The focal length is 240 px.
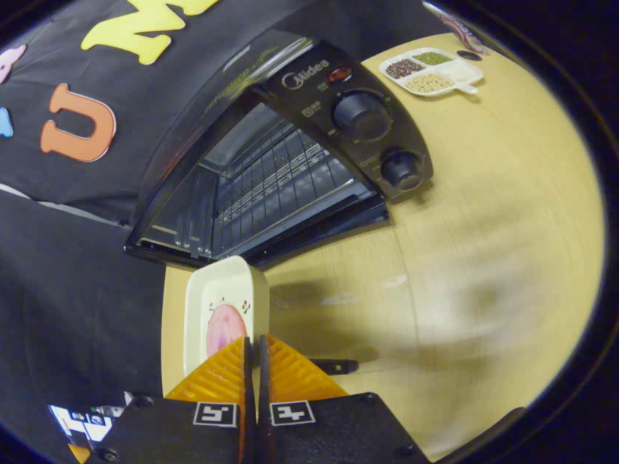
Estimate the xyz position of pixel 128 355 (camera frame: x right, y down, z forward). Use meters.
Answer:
(-0.752, 0.621, 0.671)

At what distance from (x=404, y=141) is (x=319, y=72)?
0.09 m

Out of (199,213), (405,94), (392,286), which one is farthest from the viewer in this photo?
(199,213)

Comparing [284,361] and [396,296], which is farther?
[396,296]

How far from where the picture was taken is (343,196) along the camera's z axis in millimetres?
257

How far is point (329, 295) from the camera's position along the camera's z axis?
0.27 meters

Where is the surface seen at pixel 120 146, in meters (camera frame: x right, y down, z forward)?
(-0.559, -0.326, 0.516)

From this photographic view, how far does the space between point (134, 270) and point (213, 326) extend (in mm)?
954

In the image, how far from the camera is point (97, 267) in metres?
0.70

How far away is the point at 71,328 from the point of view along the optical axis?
1.677 feet

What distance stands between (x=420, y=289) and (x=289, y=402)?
0.19 meters

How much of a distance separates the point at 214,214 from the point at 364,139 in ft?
1.07

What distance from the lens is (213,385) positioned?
0.08 metres

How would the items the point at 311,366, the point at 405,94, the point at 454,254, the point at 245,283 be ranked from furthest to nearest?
the point at 405,94
the point at 454,254
the point at 245,283
the point at 311,366

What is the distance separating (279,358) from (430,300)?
0.16 meters

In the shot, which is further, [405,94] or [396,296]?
[405,94]

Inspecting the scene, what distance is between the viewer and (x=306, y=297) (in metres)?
0.29

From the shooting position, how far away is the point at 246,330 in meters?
0.14

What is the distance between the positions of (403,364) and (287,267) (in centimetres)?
20.8

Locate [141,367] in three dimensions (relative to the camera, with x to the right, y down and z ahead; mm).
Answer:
(-707, 701, 691)

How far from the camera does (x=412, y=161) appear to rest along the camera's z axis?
17.9 centimetres

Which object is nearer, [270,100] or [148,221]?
[270,100]

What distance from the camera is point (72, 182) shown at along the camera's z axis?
1.757 feet
